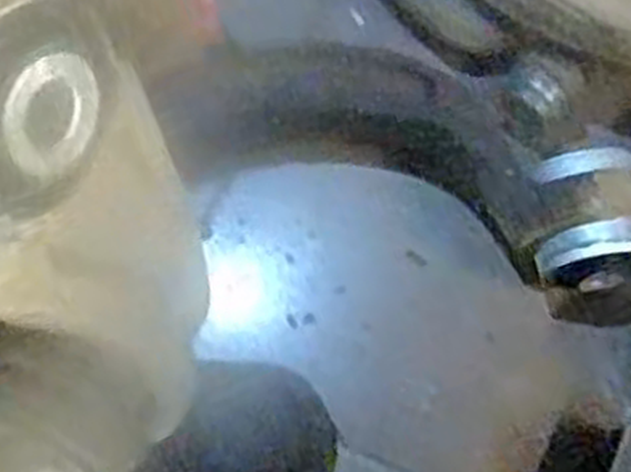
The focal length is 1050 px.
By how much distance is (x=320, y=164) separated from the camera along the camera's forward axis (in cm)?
71.1

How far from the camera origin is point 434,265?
0.68 m

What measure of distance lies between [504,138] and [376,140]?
0.09 m

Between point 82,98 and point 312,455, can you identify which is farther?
point 312,455

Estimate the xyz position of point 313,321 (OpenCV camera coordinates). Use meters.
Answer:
(-0.001, 0.056, 0.689)

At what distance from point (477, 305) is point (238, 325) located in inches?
6.13

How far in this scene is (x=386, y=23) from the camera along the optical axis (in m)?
0.73

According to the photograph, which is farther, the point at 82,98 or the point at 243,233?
the point at 243,233

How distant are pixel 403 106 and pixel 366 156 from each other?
0.04m

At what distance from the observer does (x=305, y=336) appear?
0.69m

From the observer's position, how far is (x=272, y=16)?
77.1cm

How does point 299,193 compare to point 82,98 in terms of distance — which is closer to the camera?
point 82,98

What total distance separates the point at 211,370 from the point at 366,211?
144 mm

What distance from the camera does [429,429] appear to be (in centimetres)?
66.6

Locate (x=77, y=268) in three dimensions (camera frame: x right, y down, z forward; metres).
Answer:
(-0.050, 0.007, 0.224)

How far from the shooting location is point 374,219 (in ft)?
2.29

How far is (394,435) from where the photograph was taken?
0.67m

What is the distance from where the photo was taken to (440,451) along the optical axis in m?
0.66

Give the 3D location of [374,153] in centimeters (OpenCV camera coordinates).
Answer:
(4.0, -5.6, 70.4)

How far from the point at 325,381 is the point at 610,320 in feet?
0.61

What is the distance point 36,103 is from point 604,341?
0.53m
